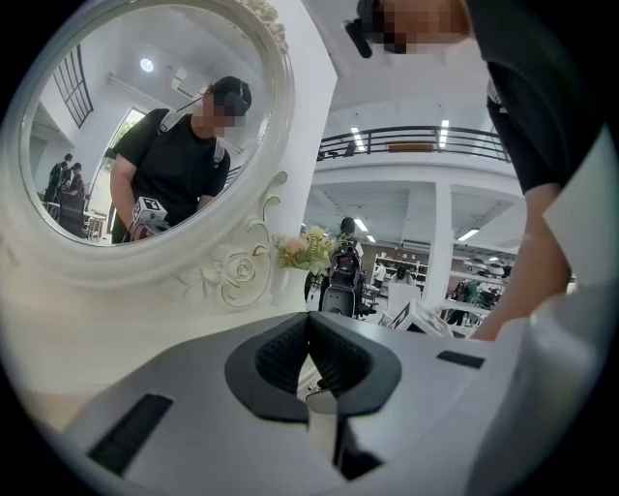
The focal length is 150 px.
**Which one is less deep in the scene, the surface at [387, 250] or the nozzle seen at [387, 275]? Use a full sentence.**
I don't see the nozzle anywhere in the frame.

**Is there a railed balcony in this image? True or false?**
true

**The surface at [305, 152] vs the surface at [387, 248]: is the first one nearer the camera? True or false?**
true

